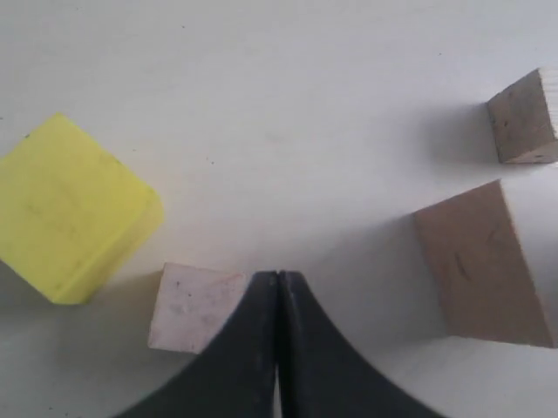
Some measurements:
A curtain drawn across the picture starting from the left side would cover which first, the small cube seen at [489, 239] or the yellow cube seen at [78, 212]?
The yellow cube.
Seen from the camera, does reaching the wood cube seen at [198, 300] from its left put the hand between the yellow cube seen at [78, 212] and the wood cube seen at [198, 300]?
Yes.
In a mirrored, selfie-style preview of this shot, which way from the small cube seen at [489, 239] is the wood cube seen at [198, 300]: left or right?
Right.
If y grows downward from the top of the photo, does the wood cube seen at [198, 300] have a smaller y than the yellow cube seen at [78, 212]?
No.
